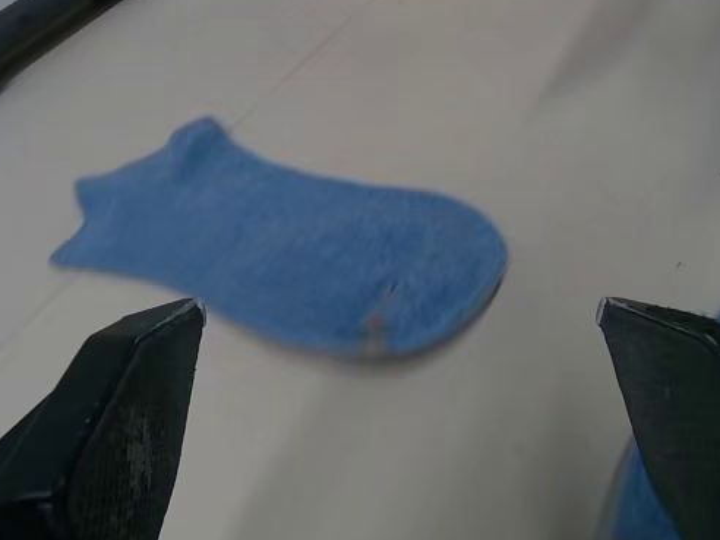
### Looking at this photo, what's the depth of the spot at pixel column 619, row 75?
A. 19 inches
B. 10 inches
B

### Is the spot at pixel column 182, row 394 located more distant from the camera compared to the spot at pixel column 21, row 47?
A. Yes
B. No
B

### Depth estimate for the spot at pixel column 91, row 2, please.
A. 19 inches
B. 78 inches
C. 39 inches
A

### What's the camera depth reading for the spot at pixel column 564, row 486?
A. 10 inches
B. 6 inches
B

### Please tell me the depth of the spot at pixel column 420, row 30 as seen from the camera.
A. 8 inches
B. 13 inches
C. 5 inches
B

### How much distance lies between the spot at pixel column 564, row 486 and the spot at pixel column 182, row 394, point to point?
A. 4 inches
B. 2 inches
A

